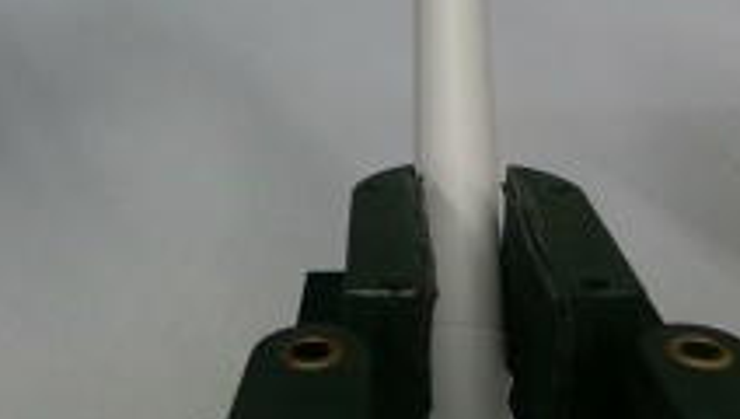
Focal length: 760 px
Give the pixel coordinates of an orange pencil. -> I don't see an orange pencil.
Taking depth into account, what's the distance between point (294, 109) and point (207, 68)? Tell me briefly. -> 4.3 cm or so.
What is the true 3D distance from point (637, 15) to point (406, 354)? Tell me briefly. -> About 26.7 cm apart.
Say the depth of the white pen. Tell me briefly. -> Around 9.5 cm.
